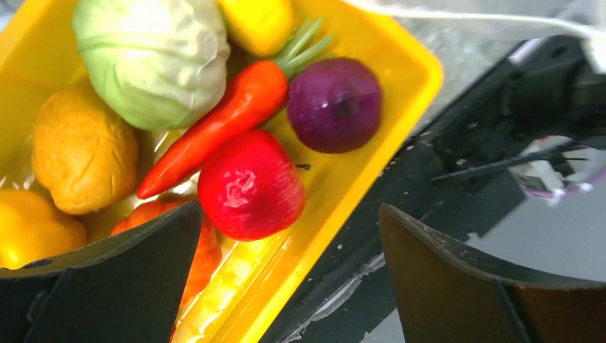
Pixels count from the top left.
Q1. is the red apple over 50 mm wide
Answer yes or no.
A1. yes

Q2. How far does the camera sit from the red apple? Measure in millimetres.
A2. 200 mm

Q3. distance camera the cabbage
Measure in millimetres.
A3. 167 mm

